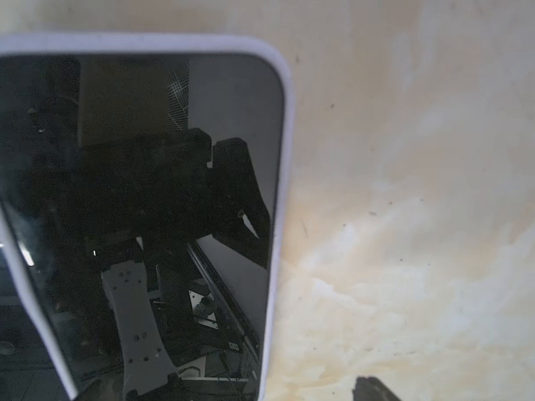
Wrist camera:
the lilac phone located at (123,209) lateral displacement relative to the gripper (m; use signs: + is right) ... -0.035
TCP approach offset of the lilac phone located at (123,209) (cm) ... 1.7
